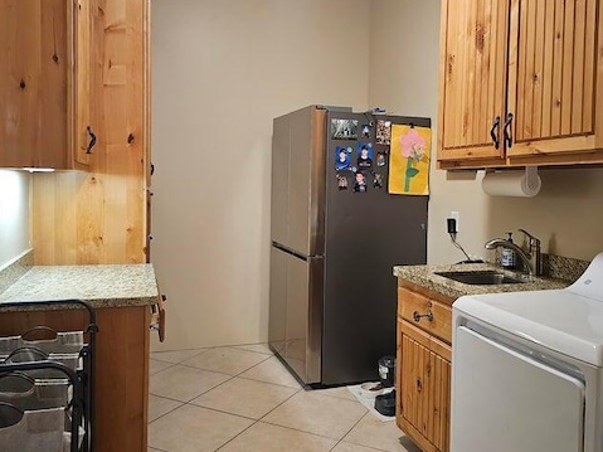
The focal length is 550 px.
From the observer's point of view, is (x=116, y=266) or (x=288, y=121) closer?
(x=116, y=266)

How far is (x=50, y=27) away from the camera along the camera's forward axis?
80.7 inches

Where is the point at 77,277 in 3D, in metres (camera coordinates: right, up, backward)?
(-1.05, -0.24, -2.67)

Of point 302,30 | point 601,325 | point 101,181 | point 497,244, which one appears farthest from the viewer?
point 302,30

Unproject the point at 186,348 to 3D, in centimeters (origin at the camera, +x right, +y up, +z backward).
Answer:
(-85, -91, -418)

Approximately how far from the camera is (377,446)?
2.69 meters

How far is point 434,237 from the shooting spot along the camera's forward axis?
3.43 m

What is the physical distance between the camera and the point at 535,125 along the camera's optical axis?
6.54 ft

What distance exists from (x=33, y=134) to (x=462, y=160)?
5.78ft

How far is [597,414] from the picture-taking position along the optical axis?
1.27 metres

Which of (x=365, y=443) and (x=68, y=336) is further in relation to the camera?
(x=365, y=443)

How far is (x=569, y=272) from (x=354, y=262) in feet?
4.49

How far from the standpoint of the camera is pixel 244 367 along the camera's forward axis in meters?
3.82

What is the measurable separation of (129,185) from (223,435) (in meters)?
1.37

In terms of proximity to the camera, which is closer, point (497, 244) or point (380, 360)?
point (497, 244)

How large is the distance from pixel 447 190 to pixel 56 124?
7.06 ft

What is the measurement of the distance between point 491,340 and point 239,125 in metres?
2.92

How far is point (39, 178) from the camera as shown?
292 cm

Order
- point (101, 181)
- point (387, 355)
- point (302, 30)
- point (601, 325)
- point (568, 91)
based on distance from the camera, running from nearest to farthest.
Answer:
point (601, 325) < point (568, 91) < point (101, 181) < point (387, 355) < point (302, 30)

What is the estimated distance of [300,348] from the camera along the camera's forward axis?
3515 mm

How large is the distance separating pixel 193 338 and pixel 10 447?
2.85 metres

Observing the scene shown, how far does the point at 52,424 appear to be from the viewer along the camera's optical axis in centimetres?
137

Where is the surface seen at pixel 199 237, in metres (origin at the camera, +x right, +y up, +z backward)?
(-0.75, -0.08, -4.14)
